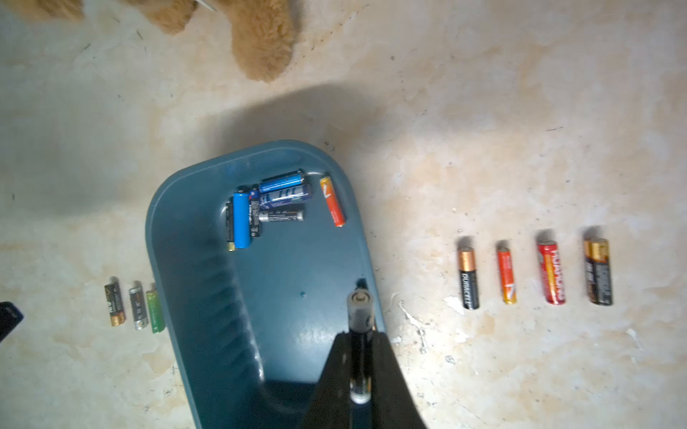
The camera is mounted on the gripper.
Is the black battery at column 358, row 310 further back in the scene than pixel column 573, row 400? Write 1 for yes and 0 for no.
0

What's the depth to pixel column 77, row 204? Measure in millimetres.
266mm

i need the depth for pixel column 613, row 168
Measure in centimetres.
19.0cm

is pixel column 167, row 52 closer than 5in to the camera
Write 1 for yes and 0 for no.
0

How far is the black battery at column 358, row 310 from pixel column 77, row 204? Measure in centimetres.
35.7cm

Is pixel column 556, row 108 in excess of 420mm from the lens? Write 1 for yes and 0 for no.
0

